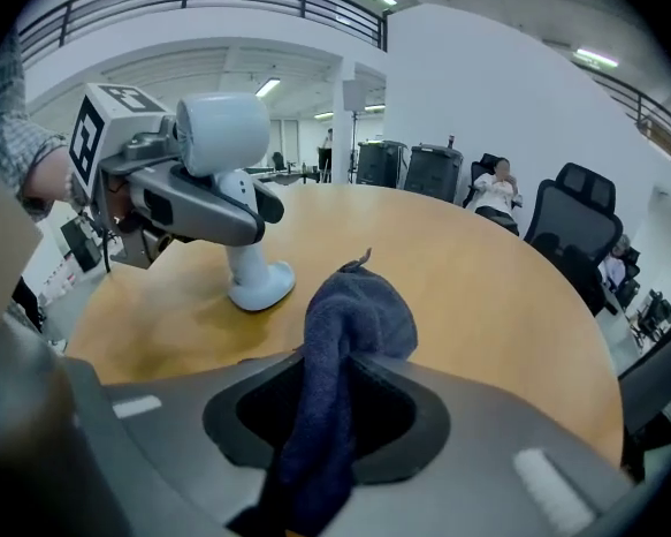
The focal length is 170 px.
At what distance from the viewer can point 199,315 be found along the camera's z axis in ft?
0.48

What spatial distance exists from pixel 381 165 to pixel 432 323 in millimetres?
2380

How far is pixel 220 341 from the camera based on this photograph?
0.411 feet

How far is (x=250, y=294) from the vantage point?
0.498ft

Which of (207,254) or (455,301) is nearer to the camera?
(455,301)

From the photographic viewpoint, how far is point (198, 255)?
0.23m

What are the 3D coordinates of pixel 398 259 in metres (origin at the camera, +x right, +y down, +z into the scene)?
(0.091, -0.013, 0.242)

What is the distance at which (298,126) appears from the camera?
4.39 m

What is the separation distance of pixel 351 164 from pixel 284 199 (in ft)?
8.12

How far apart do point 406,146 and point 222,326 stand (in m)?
2.84

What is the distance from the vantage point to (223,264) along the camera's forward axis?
0.710 feet

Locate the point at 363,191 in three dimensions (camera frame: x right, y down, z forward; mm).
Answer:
(98, -271, 580)

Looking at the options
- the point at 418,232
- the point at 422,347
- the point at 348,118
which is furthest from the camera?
the point at 348,118

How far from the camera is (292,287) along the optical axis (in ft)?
0.61

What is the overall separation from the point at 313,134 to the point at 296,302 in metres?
6.11

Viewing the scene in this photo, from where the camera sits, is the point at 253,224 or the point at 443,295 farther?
the point at 443,295

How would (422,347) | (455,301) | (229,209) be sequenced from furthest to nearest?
(455,301) > (422,347) > (229,209)

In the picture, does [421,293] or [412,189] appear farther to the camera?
[412,189]

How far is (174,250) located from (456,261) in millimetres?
484

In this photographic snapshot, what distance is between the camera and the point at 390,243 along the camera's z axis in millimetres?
281

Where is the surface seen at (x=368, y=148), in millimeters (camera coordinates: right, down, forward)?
(452, -1615, 2036)

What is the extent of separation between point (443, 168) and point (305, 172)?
179.5 cm

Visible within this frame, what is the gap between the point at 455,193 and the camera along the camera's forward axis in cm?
175.9
